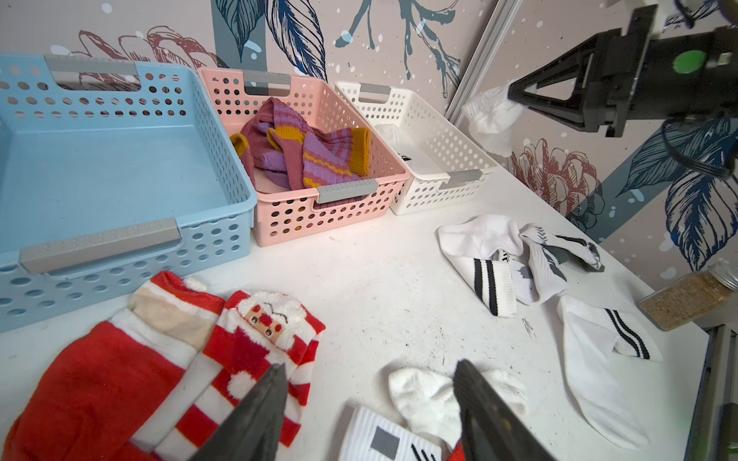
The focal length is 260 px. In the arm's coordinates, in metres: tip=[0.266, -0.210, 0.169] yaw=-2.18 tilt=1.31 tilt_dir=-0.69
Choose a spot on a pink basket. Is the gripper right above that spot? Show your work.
Pink basket: at (288, 215)
Going straight down, the gripper lands at: (309, 453)
Offset right in the picture: about -0.059 m
Offset up in the picture: about 0.182 m
Picture right, in the arm's axes = (cos(yaw), sin(yaw)) = (cos(-2.18), sin(-2.18)) = (-0.572, -0.820)
Picture up, in the arm's axes = (-sin(yaw), cos(yaw)) = (0.820, -0.572)
Move = offset right * picture right + offset up * picture up = -0.059 * (-0.572, -0.820) + 0.182 * (0.820, -0.572) = (0.183, -0.056) m
New position = tip + move = (0.266, -0.210) + (0.183, -0.056) = (0.449, -0.266) m
Distance to move = sqrt(0.183^2 + (-0.056)^2) = 0.191 m
Lined up (within 0.02 m)? 0.191 >= 0.02, so no
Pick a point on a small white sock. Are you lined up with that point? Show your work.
Small white sock: at (421, 391)
Going straight down, the gripper lands at: (309, 453)
Offset right in the picture: about 0.089 m
Offset up in the picture: about 0.039 m
Picture right, in the arm's axes = (cos(yaw), sin(yaw)) = (cos(-2.18), sin(-2.18)) = (-0.572, -0.820)
Picture up, in the arm's axes = (-sin(yaw), cos(yaw)) = (0.820, -0.572)
Move = offset right * picture right + offset up * picture up = 0.089 * (-0.572, -0.820) + 0.039 * (0.820, -0.572) = (-0.019, -0.095) m
New position = tip + move = (0.266, -0.210) + (-0.019, -0.095) = (0.247, -0.305) m
Distance to move = sqrt((-0.019)^2 + (-0.095)^2) = 0.097 m
Lined up (within 0.02 m)? 0.097 >= 0.02, so no
